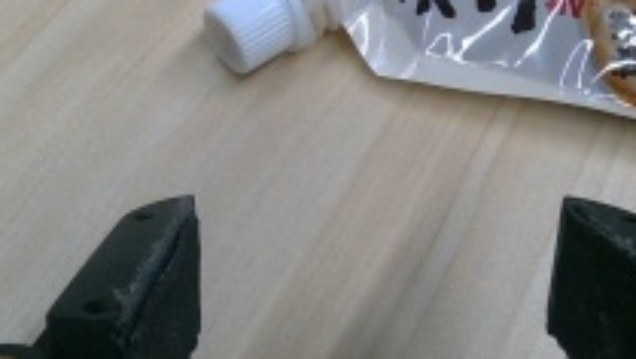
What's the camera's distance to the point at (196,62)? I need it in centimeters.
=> The camera is 16.1 cm from the point at (196,62).
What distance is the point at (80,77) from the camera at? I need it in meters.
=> It's roughly 0.156 m from the lens.
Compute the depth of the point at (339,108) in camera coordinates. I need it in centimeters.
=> Depth: 15.9 cm.
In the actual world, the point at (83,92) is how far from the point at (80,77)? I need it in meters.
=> Somewhere around 0.004 m.
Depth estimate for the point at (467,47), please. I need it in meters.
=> Roughly 0.158 m from the viewpoint.
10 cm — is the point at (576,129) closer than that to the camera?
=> nope
